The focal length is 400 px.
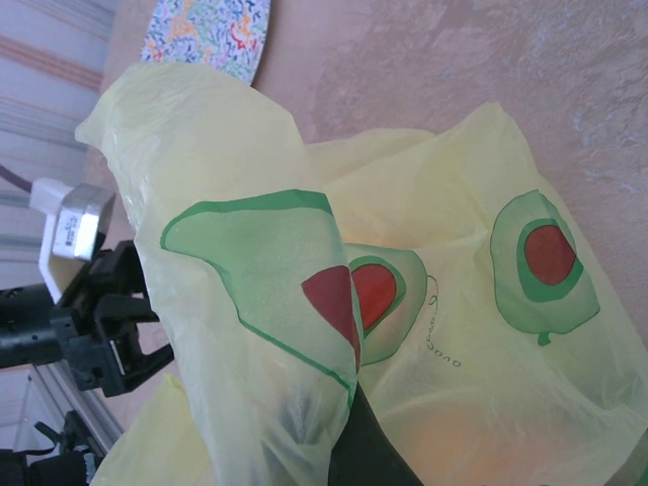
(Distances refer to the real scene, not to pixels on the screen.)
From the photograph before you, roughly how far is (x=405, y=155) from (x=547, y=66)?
0.091 m

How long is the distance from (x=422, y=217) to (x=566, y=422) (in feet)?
0.411

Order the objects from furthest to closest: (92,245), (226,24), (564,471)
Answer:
(226,24) > (92,245) > (564,471)

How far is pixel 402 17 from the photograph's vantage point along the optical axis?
0.923ft

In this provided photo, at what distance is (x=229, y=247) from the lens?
94 millimetres

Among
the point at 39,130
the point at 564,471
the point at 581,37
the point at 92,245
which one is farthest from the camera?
the point at 39,130

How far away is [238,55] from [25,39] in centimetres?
43.0

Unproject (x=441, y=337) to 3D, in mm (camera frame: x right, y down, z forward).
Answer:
(63, 51, 209)

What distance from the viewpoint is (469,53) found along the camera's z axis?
0.811 ft

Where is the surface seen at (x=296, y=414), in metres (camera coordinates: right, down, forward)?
(-0.005, 0.033, 0.074)

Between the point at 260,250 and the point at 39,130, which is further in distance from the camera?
the point at 39,130

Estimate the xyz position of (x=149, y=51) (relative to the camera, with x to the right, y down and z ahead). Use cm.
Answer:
(-22.3, -24.5, 51.3)

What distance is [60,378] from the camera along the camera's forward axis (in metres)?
0.623

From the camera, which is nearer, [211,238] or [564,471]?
[211,238]

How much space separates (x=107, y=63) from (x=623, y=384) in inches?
29.24

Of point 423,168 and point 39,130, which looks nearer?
point 423,168

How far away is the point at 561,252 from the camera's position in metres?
0.200

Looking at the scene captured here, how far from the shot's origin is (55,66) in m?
0.627

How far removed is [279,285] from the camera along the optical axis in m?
0.088

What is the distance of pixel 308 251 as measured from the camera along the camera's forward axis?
9.3 centimetres

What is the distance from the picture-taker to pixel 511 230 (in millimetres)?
215

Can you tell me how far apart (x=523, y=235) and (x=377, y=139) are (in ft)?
0.389
